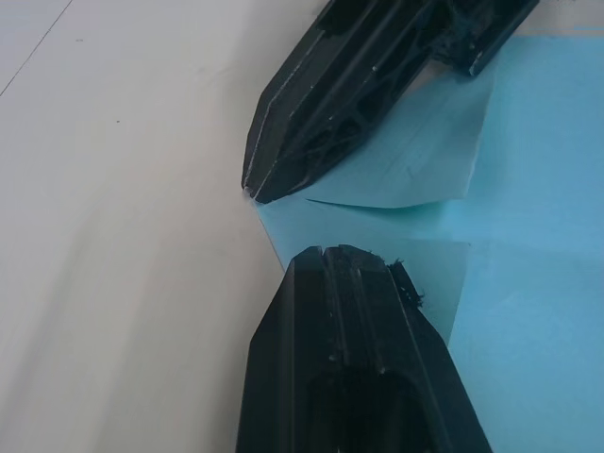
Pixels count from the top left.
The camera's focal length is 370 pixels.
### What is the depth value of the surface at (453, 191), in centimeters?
9.4

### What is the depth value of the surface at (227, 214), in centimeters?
11.3

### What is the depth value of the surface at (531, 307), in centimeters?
8.0

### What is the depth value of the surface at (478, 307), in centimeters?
8.2

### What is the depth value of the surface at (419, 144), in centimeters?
10.5

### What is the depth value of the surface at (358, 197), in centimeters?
10.4

